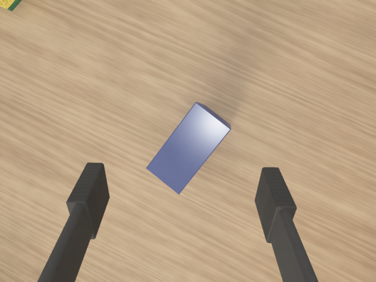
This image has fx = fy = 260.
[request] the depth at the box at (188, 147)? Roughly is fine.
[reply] 22 centimetres.
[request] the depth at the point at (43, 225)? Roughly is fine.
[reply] 35 centimetres.
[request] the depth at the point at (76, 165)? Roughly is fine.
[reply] 33 centimetres.
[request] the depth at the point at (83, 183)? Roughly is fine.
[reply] 13 centimetres.
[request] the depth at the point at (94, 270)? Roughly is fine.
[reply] 34 centimetres.
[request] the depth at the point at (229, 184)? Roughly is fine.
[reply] 30 centimetres.
